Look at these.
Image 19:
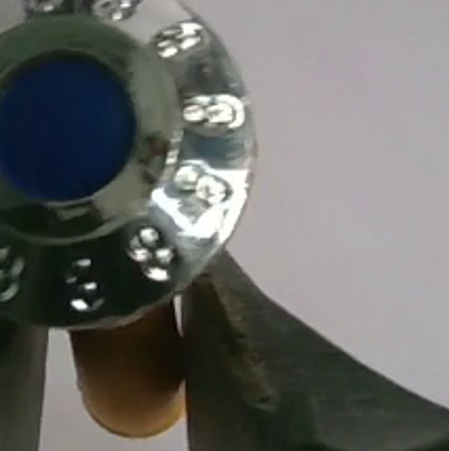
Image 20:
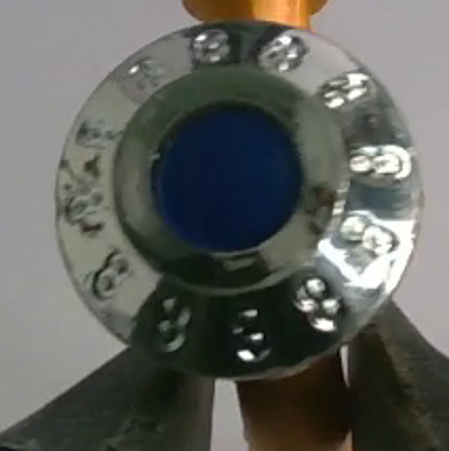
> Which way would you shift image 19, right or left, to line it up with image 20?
Right
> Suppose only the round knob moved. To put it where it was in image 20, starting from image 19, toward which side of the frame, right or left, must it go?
Right
